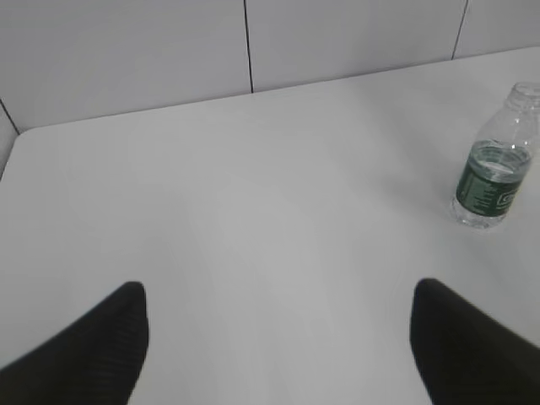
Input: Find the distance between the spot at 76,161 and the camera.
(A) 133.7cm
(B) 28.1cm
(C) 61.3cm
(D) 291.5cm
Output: (C) 61.3cm
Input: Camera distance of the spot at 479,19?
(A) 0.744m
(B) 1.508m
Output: (A) 0.744m
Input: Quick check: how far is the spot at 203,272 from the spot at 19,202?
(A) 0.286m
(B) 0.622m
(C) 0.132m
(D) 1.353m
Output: (A) 0.286m
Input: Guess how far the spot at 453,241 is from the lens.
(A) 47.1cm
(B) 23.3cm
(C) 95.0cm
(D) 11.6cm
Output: (A) 47.1cm
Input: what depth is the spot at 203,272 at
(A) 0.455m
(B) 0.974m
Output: (A) 0.455m
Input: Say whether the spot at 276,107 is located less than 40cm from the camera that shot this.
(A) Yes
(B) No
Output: (B) No
